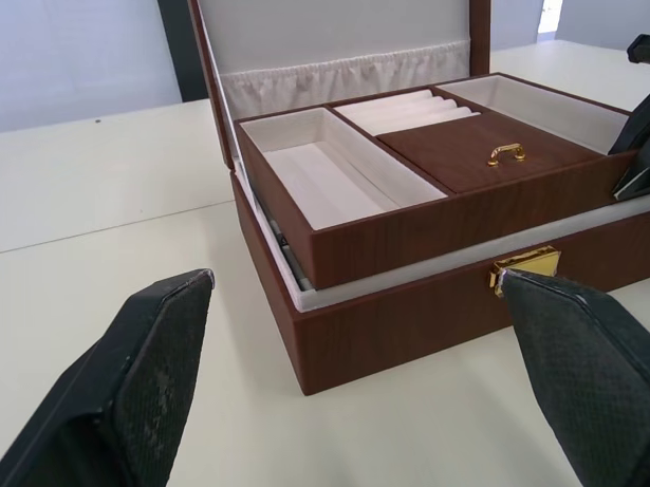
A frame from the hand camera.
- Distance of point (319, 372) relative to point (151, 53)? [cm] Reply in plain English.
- In the real scene, point (151, 53) and point (319, 372) are separated by 80.1 cm, point to point.
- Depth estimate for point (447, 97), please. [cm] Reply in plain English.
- Point (447, 97) has a depth from the camera of 32.4 cm.
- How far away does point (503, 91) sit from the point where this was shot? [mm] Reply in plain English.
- From the lens, point (503, 91) is about 325 mm away.
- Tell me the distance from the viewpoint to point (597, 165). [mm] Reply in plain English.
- The distance between the lens and point (597, 165) is 187 mm.
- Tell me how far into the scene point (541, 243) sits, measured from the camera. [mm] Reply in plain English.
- Along the camera's viewing axis, point (541, 243) is 199 mm out.
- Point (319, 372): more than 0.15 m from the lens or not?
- Yes
